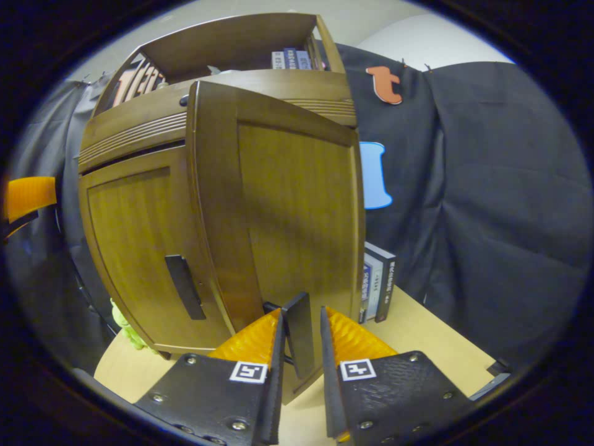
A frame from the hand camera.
Prompt: Can you tell how far point (418,105) is from the camera, in cm? Return JSON.
Response: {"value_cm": 68.5}

Prompt: Does point (372,298) sit beyond the 30 centimetres mark from the camera? Return JSON.
Response: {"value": true}

Prompt: Out of point (231,357) and point (158,269), which is closer in? Return JSON.
Response: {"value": "point (231,357)"}

Prompt: Is it point (388,305) or point (177,279) that's closer to the camera? Return JSON.
Response: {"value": "point (177,279)"}

Prompt: Say the depth of point (191,337). Give it in cm. Return JSON.
Response: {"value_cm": 30.3}

Prompt: Measure the straight-line distance from point (372,298) to point (177,279). Give it in cm. Return JSON.
Response: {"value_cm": 53.9}

Prompt: What's the 3D distance point (158,269) to point (191,337), in cm? Return JSON.
Response: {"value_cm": 18.9}

